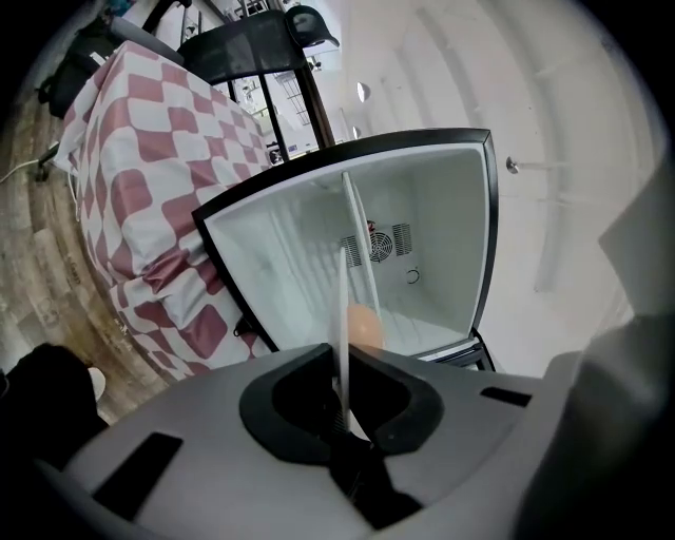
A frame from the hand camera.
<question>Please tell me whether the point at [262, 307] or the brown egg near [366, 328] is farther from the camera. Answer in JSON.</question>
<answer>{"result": "point at [262, 307]"}</answer>
